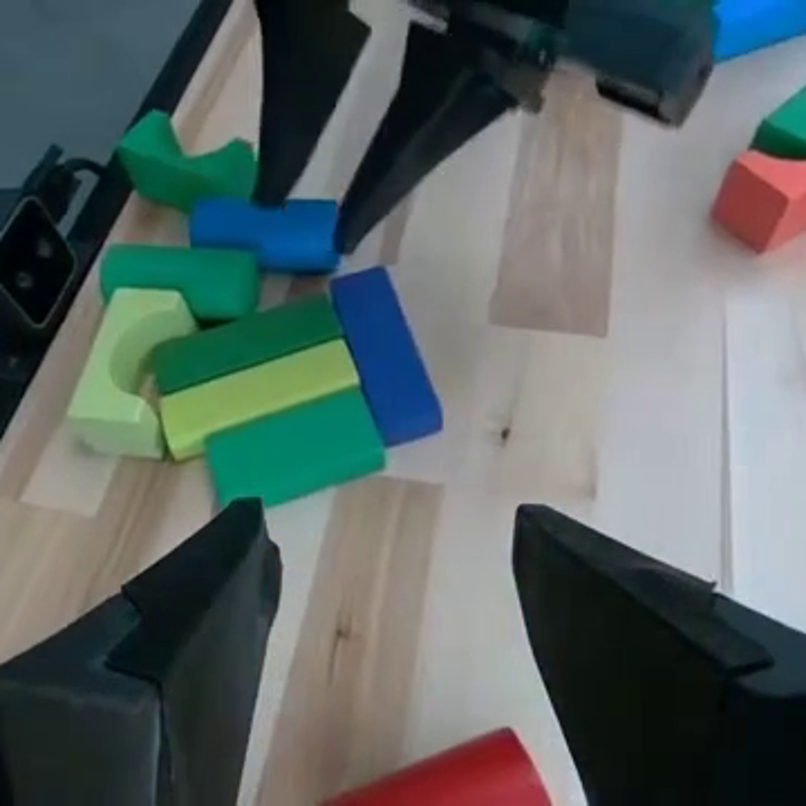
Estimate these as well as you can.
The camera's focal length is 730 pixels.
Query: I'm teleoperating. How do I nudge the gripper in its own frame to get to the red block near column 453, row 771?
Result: right by 22 millimeters, down by 103 millimeters, forward by 51 millimeters
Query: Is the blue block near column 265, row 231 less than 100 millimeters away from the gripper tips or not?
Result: no
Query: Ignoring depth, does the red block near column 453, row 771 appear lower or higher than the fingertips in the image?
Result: lower
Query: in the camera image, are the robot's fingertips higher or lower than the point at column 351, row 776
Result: higher
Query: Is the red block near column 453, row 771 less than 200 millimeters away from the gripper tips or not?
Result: yes
